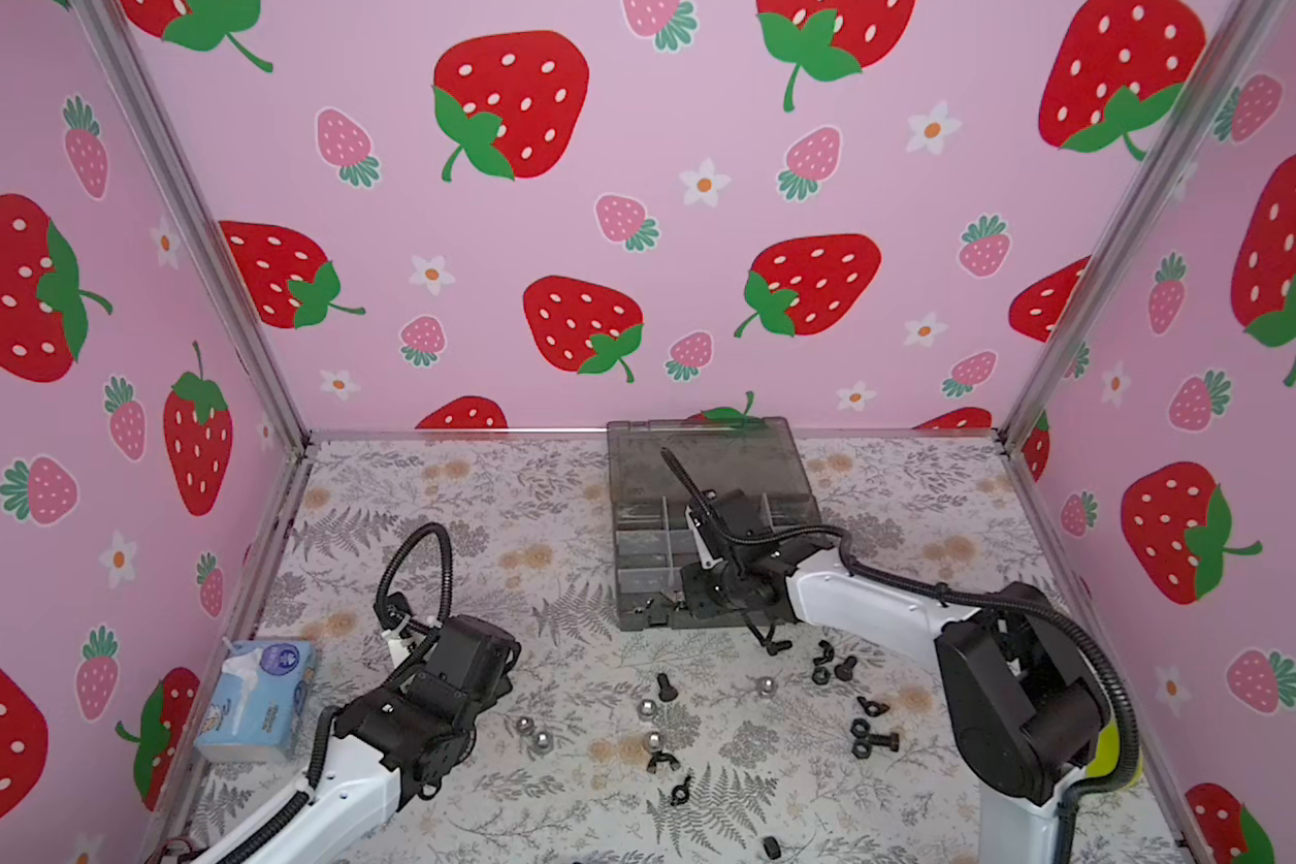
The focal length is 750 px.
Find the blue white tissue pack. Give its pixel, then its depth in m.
(253, 705), 0.867 m
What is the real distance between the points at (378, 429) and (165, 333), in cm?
50.3
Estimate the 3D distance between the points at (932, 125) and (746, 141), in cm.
21.9
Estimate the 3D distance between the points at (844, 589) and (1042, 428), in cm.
77.3
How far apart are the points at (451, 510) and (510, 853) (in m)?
0.51
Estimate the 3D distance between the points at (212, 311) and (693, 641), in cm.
79.6
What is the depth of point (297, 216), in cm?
97.8
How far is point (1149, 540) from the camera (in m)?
0.96
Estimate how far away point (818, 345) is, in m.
1.14
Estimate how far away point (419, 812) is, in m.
0.86
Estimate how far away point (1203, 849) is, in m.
0.88
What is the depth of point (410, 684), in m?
0.65
